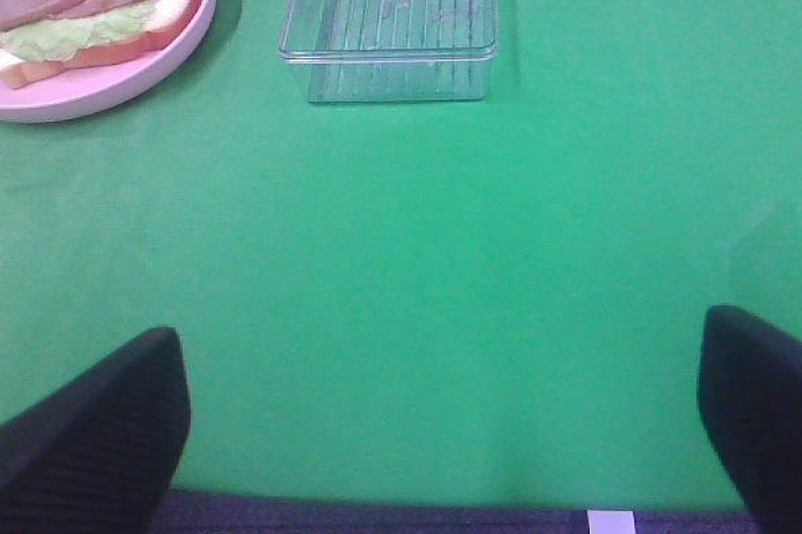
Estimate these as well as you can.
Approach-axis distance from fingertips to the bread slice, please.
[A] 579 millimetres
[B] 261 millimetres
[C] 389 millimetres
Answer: C
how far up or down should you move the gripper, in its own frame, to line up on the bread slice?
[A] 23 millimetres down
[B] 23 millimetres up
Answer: B
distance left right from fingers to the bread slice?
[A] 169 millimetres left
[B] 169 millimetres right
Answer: A
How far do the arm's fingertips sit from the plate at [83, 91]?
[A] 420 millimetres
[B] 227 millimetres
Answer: A
